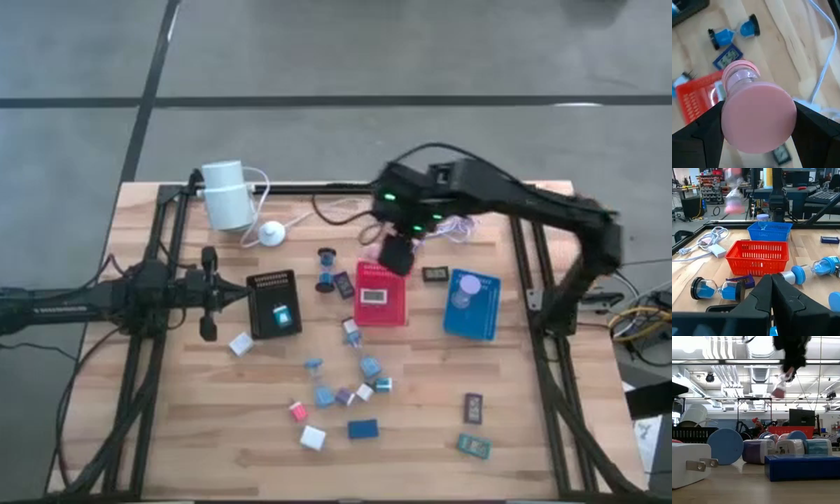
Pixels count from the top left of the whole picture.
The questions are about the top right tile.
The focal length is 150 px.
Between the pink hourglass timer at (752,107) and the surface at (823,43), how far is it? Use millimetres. It's about 331 mm.
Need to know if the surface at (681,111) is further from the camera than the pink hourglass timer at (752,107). yep
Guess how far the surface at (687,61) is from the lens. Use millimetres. The camera is 330 mm from the surface at (687,61).
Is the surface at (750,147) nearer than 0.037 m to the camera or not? nope
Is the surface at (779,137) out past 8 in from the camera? nope
